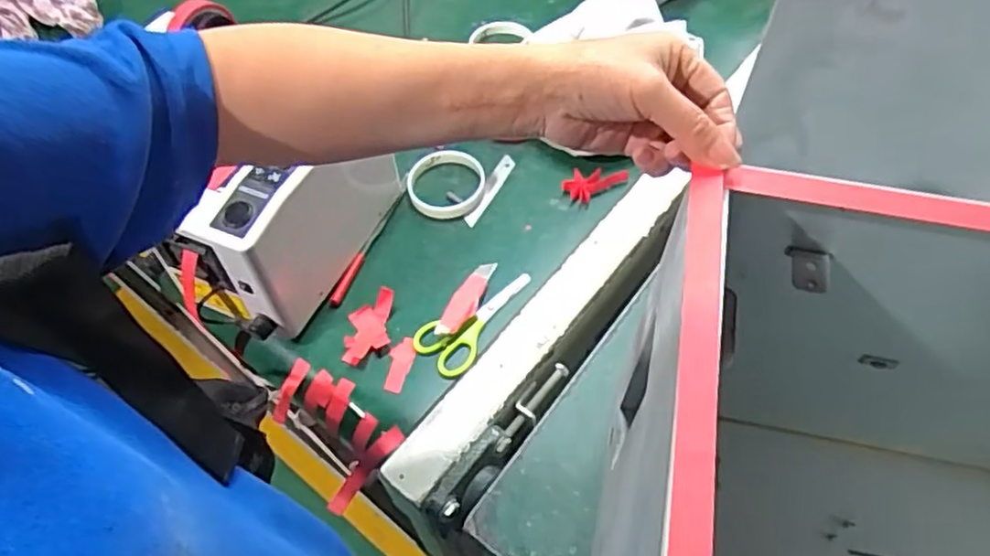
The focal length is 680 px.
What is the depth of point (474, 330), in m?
0.643
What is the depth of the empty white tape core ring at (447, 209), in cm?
73.8
